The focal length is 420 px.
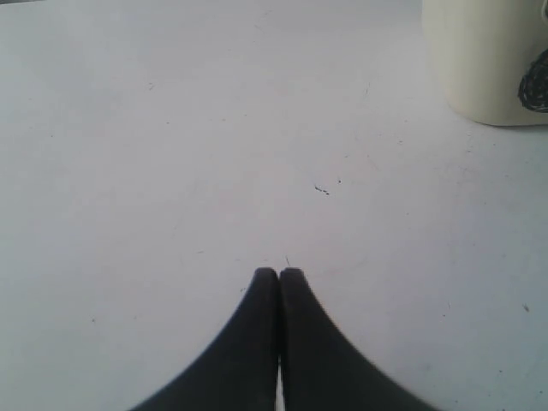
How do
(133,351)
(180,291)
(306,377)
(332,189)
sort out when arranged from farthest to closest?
(332,189) > (180,291) > (133,351) > (306,377)

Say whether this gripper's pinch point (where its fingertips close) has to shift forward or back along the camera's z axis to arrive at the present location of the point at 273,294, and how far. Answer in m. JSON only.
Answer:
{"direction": "back", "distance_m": 0.021}

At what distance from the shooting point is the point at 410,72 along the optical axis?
42.2cm

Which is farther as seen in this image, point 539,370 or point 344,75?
point 344,75

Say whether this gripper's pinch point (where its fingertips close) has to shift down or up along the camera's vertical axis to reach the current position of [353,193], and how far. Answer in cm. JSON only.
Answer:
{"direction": "up", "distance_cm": 2.6}

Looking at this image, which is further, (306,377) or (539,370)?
(539,370)

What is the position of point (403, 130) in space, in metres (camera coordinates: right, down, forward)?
(0.111, -0.047, 0.359)

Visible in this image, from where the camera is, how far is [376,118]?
14.75 inches

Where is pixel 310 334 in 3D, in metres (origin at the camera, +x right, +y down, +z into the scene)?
(0.007, 0.029, 0.082)

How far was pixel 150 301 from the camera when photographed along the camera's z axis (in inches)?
10.33

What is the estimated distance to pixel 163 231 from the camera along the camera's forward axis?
0.30 meters

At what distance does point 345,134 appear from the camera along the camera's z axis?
36.4 cm

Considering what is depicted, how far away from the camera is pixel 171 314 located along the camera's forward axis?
0.25 meters

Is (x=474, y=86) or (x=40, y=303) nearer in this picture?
(x=40, y=303)

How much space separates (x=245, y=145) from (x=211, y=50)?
0.641ft

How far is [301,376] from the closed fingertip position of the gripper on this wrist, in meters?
0.05

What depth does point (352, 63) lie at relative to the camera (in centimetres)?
44.7

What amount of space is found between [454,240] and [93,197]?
0.887ft

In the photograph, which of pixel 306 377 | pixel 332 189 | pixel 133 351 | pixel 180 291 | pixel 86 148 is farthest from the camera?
pixel 86 148

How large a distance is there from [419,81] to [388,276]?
0.749ft

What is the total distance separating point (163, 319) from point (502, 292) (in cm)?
19.6

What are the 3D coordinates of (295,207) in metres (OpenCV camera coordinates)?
(0.017, 0.016, 0.308)

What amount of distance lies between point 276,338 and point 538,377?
183 mm

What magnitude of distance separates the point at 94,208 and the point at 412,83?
30.7 cm

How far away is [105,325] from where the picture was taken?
254 millimetres

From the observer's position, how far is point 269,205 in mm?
311

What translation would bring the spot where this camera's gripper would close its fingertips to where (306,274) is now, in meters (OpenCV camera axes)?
(0.020, 0.023, 0.145)
